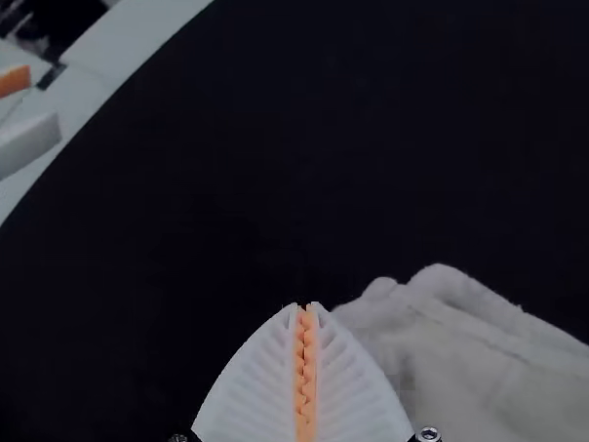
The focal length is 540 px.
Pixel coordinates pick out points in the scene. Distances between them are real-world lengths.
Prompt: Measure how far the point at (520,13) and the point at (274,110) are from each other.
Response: 21.4 cm

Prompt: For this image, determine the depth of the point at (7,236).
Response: 43.6 cm

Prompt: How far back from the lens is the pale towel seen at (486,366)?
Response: 20.5 cm

